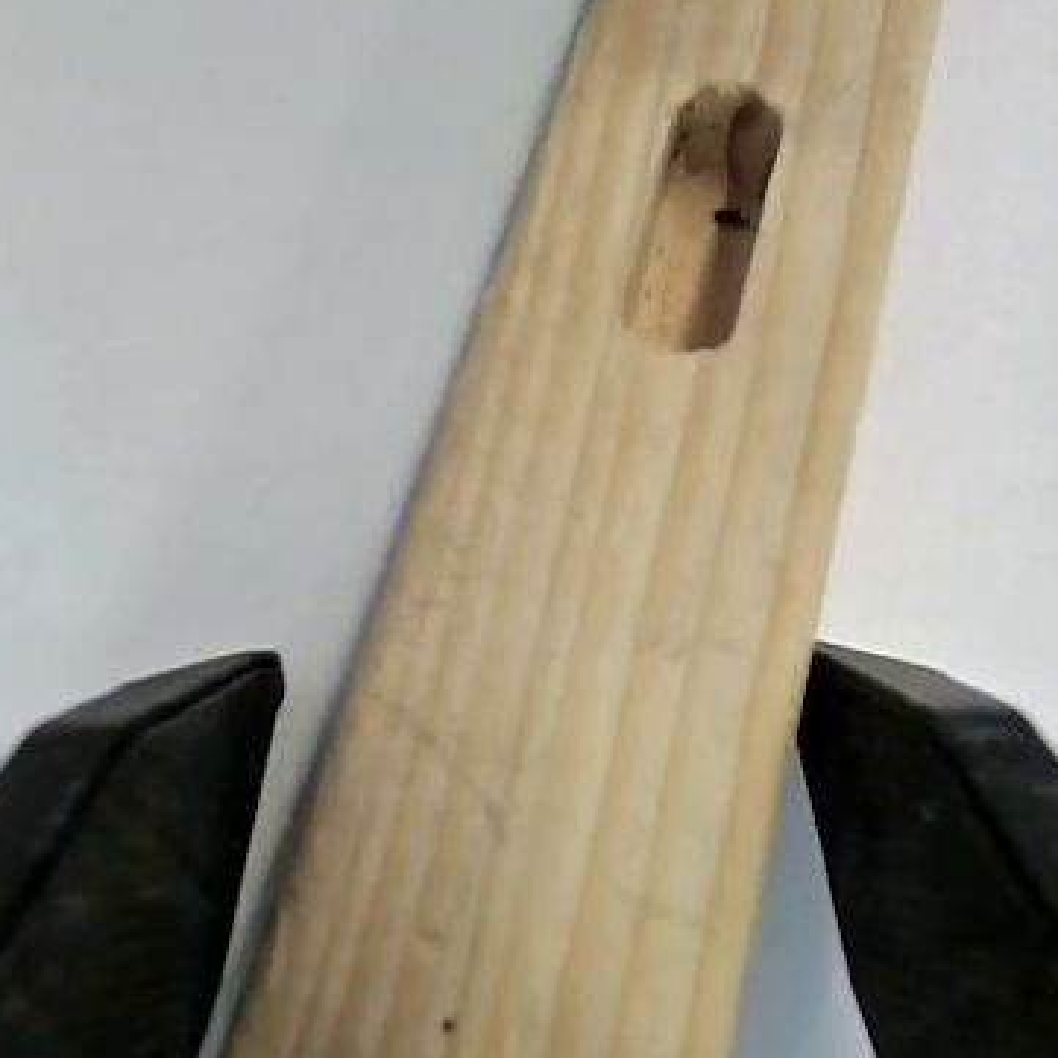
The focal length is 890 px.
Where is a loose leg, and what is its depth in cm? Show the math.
Position in the image: (649, 470)
Edge pixels: (427, 469), (832, 551)
Size in pixels = √((832 − 427)² + (551 − 469)²) = 413 px
Physical size ≈ 4.3 cm
Depth = focal length × physical size ÷ size in pixels = 890 × 4.3 ÷ 413 = 9.3 cm
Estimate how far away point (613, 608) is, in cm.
8.7
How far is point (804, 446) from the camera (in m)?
0.091
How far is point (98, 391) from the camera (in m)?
0.119
